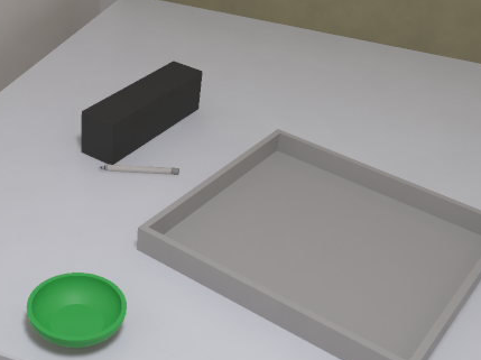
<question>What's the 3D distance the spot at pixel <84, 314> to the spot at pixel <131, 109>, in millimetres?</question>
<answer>287 mm</answer>
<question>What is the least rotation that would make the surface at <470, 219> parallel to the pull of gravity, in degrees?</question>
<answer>0°</answer>
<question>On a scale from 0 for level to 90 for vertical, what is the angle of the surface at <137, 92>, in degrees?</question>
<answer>0°</answer>
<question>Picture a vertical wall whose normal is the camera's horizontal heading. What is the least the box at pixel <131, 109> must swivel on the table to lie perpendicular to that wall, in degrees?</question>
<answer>26°</answer>
